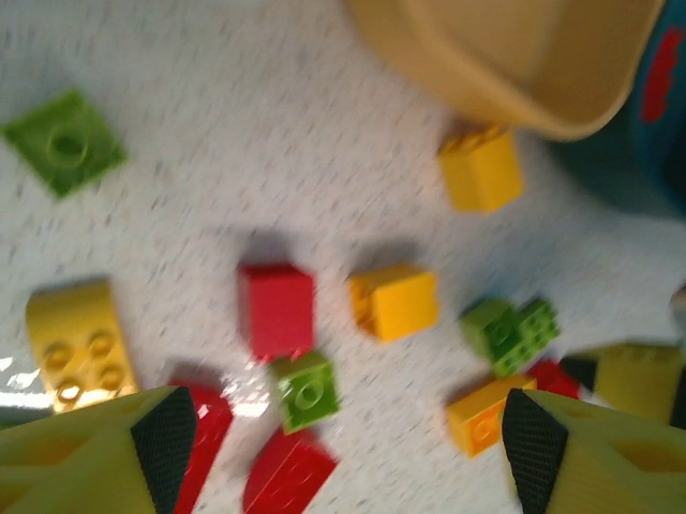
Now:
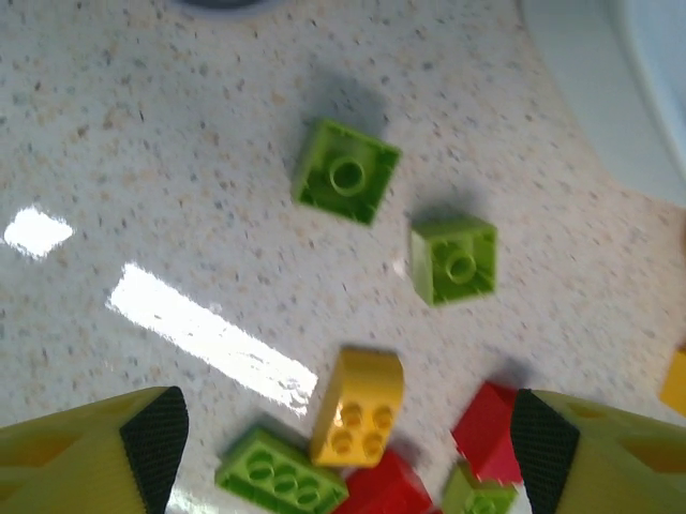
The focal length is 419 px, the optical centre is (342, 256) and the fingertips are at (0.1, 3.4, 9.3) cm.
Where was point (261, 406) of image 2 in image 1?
out of view
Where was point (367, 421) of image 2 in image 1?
[79, 357]
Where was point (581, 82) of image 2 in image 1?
out of view
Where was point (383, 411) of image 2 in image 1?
[94, 338]
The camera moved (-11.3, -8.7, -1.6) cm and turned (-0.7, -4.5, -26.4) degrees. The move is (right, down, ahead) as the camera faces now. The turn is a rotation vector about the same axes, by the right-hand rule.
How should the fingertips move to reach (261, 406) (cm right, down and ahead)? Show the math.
Same point in image 1: out of view, so can't triangulate
Depth ≈ 20.3 cm
Right of the camera = (x - centre x) · depth / focal length = (261 - 342) · 20.3 / 419 = -3.9 cm
Down from the camera = (y - centre y) · depth / focal length = (406 - 256) · 20.3 / 419 = 7.3 cm
From the fingertips = (right, down, depth) - fingertips = (-3.9, 7.3, 20.3) - (0.1, 3.4, 9.3) = (-4.0, 3.9, 11.0) cm
If I closed now, would that point be between the fingertips? no
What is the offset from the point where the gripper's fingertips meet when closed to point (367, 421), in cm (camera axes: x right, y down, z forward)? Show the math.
Same point in image 1: (79, 357)
Lens distortion: small
Corrected for the turn = (79, 357) rotated by (0.7, 4.5, 26.4) degrees = (107, 233)
Parallax in x = 107 - 367 = -260 px
Pixels from centre = 107 - 342 = -235 px
Depth = (focal length · move right - pixels from centre · move ahead) / parallax = (419 · (-11.3) - (-235) · (-1.6)) / (-260) = (-4734.7 - 376) / (-260) = -5110.7 / (-260) = 19.7 cm
Right of the camera = (x - centre x) · depth / focal length = (367 - 342) · 19.7 / 419 = 1.2 cm
Down from the camera = (y - centre y) · depth / focal length = (421 - 256) · 19.7 / 419 = 7.8 cm
From the fingertips = (right, down, depth) - fingertips = (1.2, 7.8, 19.7) - (0.1, 3.4, 9.3) = (1.1, 4.4, 10.4) cm
If I closed now, would that point be between the fingertips? no
